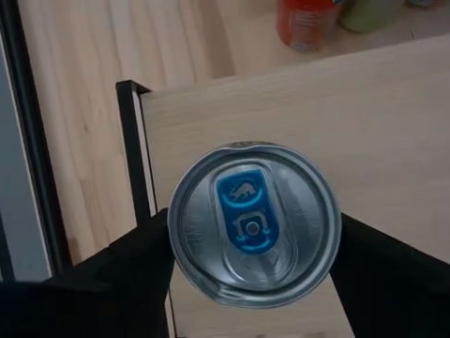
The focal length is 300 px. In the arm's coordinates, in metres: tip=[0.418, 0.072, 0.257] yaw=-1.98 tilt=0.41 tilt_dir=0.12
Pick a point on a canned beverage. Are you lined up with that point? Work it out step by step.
Canned beverage: at (251, 223)
Spot straight below the gripper: (251, 224)
Gap right in the image ≈ 0.003 m
Gap up in the image ≈ 0.005 m
Image right, in the arm's axes = (cos(yaw), sin(yaw)) = (cos(-1.98), sin(-1.98)) = (-0.398, -0.917)
Image up, in the arm's axes = (-sin(yaw), cos(yaw)) = (0.917, -0.398)
Move = gap right × image right + gap up × image up = 0.003 × (-0.398, -0.917) + 0.005 × (0.917, -0.398) = (0.003, -0.005) m
Target = tip + move = (0.418, 0.072) + (0.003, -0.005) = (0.421, 0.067) m
Distance to move = √(0.003² + (-0.005)²) = 0.006 m
Lined up (within 0.02 m)? 0.006 < 0.02, so yes
